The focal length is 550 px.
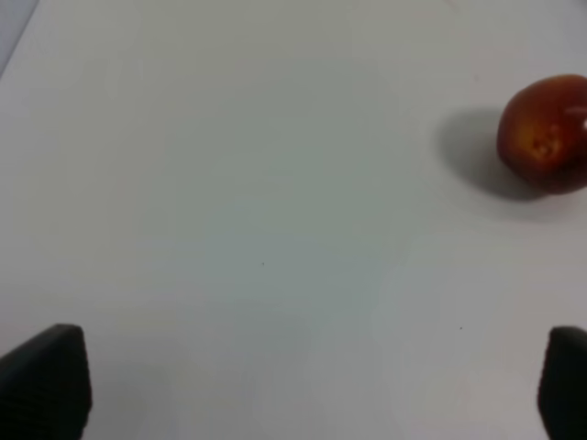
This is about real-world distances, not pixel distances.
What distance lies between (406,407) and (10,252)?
267 millimetres

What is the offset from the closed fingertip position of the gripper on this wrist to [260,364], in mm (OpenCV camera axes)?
(-26, 54, 208)

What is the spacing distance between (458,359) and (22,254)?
283mm

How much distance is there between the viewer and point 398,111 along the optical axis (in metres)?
0.44

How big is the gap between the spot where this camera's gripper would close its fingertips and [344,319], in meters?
0.23

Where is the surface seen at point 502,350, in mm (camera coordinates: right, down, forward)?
(123, 77, 339)

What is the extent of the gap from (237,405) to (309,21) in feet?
1.07

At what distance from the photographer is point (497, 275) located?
365 millimetres

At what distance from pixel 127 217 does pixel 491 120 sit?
28.1 centimetres

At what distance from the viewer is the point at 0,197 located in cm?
38.7

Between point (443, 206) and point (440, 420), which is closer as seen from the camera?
point (440, 420)

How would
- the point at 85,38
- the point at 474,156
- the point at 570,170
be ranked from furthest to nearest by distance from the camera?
the point at 85,38
the point at 474,156
the point at 570,170

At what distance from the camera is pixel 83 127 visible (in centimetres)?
42.0

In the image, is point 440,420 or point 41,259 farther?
point 41,259

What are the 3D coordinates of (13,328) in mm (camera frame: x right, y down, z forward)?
(-172, 64, 339)

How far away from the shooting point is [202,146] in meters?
0.41

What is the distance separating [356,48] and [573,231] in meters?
0.22

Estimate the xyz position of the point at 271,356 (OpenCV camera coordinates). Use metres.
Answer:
(-0.016, 0.080, 0.334)

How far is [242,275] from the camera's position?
1.184 ft

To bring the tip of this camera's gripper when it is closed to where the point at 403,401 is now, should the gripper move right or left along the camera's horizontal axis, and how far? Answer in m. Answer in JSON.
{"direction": "right", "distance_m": 0.057}

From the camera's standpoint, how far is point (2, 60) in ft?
1.48

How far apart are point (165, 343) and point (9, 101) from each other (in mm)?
238

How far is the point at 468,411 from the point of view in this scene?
1.050 ft

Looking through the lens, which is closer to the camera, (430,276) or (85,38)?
(430,276)

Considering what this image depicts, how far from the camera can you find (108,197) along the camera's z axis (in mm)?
389

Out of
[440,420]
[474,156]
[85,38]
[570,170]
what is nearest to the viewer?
[440,420]

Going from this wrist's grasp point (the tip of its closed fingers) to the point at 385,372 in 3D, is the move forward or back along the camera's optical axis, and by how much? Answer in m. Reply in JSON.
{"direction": "forward", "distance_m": 0.207}
